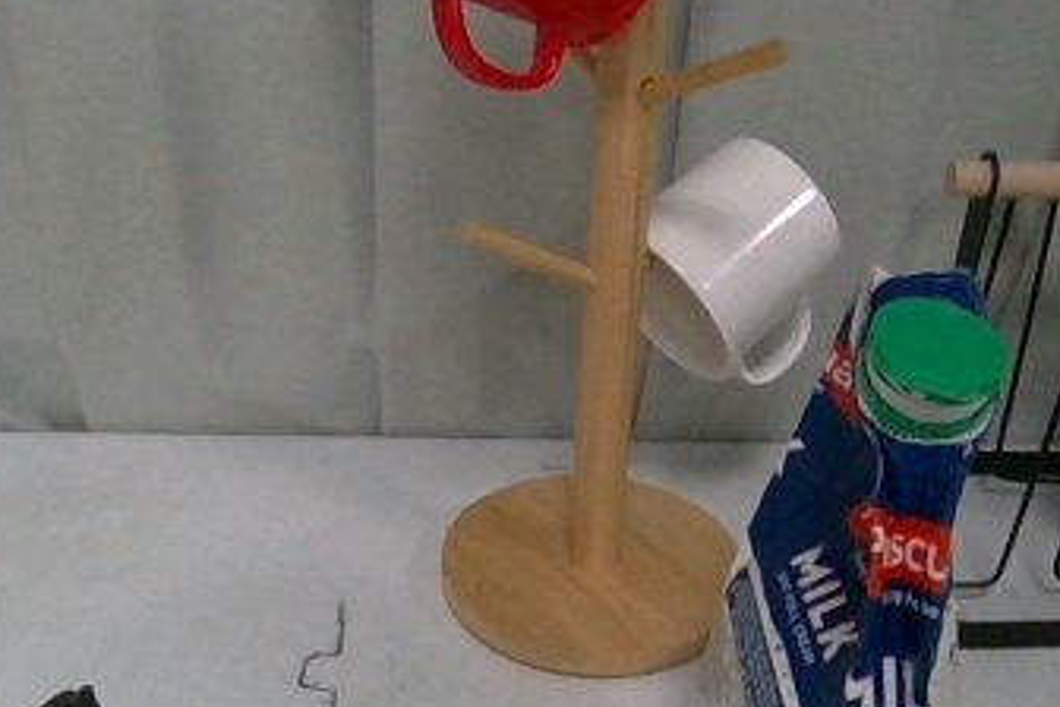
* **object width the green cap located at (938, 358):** 3.0 cm.
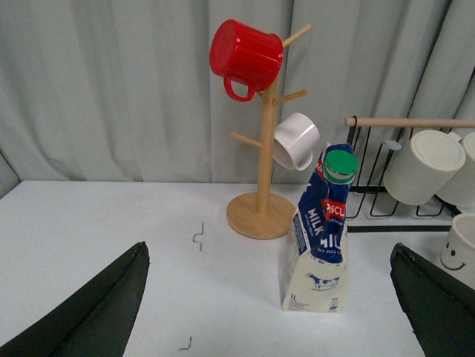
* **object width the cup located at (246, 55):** 8.9 cm.
